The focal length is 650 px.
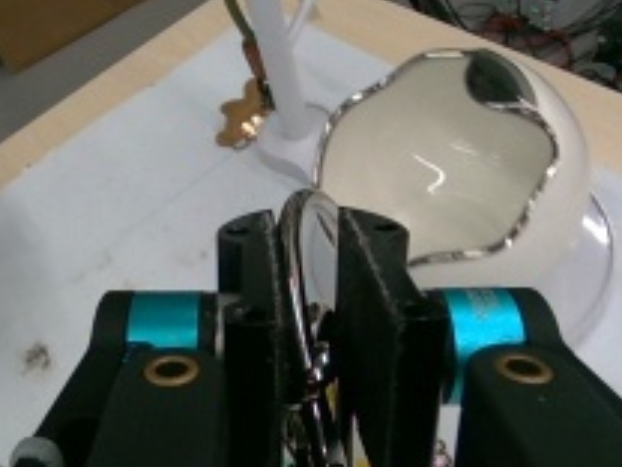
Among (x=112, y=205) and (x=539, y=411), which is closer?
(x=539, y=411)

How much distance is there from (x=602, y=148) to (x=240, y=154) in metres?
0.24

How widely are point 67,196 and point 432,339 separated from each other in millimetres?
465

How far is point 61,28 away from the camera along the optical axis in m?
1.83

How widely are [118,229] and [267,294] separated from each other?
40.0cm

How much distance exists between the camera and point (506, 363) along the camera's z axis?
0.238 ft

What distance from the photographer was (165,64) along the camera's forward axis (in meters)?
0.61

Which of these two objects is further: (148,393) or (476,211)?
(476,211)

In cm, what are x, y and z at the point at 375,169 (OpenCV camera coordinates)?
(3.6, -3.7, 38.7)

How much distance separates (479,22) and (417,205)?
1.34m

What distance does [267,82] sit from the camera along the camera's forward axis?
460 millimetres

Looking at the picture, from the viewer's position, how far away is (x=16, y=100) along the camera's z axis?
174.3cm

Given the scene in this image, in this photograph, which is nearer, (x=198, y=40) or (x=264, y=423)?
(x=264, y=423)

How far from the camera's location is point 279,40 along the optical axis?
0.40 metres

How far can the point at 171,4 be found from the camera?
6.230ft

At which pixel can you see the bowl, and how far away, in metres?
(444, 169), 0.391 metres

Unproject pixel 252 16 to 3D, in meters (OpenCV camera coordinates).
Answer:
(-0.036, -0.130, 0.391)

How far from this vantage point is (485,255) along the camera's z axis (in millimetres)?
287

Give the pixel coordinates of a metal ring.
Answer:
[294,226]
